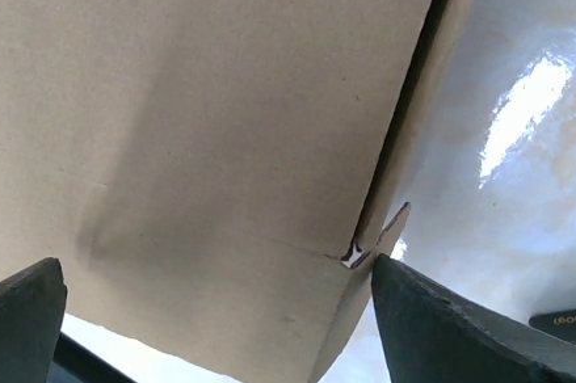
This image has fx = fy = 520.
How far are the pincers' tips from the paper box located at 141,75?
roughly 0.061 m

